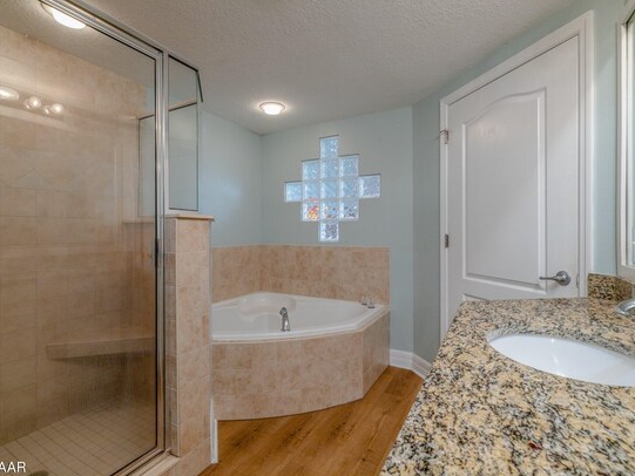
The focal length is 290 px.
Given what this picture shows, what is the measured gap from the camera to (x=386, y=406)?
2.03 metres

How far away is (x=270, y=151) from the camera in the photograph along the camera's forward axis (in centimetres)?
327

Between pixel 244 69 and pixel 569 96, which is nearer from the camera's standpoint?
pixel 569 96

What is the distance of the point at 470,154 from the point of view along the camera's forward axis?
6.46 feet

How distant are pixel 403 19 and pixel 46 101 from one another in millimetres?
1737

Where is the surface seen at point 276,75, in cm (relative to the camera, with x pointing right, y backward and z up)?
(-29, -203, 114)

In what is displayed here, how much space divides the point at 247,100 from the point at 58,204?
1.64 metres

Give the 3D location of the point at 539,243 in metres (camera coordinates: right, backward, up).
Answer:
(1.16, -1.58, -0.03)

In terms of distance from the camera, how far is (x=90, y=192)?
1.33 m

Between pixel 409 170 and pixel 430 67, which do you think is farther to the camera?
pixel 409 170

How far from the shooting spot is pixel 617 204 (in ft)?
4.21

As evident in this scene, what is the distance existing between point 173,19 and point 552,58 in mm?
1926

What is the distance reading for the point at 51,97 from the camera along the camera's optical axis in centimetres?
126

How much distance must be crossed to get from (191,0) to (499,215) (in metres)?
1.99

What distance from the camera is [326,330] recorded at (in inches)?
81.1

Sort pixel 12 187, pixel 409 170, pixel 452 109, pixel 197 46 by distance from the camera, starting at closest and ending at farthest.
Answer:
pixel 12 187 → pixel 197 46 → pixel 452 109 → pixel 409 170

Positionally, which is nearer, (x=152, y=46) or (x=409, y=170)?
(x=152, y=46)

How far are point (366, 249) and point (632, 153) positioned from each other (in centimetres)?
180

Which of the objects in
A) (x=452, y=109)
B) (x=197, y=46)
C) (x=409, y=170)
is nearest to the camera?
(x=197, y=46)

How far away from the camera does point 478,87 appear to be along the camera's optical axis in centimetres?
191

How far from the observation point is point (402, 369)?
2584 mm

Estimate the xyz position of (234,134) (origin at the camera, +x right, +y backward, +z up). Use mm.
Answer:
(-858, -2943, 1059)

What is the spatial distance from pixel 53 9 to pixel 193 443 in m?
2.06
